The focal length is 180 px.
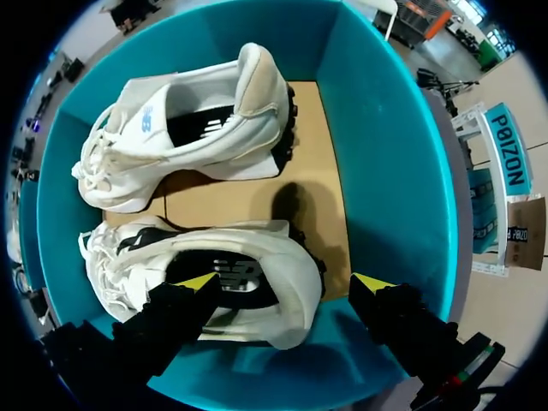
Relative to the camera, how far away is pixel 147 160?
0.284 ft

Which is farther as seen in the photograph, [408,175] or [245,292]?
[245,292]

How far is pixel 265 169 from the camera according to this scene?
17.5cm

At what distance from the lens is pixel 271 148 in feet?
0.49

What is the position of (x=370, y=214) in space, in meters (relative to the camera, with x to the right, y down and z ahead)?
(0.072, 0.003, 0.143)

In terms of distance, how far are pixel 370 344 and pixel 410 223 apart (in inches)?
3.70

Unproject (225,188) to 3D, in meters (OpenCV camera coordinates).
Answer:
(-0.065, -0.024, 0.187)

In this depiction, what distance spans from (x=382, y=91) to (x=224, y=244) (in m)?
0.14

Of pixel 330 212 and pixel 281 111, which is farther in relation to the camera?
pixel 330 212

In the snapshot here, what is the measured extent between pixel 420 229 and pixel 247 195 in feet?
0.53

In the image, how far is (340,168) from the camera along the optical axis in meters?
0.19

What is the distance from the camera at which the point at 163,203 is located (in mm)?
181

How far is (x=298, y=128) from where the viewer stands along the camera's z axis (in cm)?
19.7

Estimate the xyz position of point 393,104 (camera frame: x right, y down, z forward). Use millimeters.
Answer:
(67, -66, 83)

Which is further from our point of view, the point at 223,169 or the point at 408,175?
the point at 223,169

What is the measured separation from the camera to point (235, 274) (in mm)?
143

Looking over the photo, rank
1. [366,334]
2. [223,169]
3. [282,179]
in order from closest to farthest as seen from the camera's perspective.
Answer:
[366,334], [223,169], [282,179]

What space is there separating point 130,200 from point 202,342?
170mm

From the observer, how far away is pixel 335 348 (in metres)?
0.10

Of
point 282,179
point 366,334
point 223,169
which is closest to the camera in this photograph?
point 366,334

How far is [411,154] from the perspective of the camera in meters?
0.08

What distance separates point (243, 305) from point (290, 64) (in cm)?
25.9

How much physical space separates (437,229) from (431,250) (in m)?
0.01
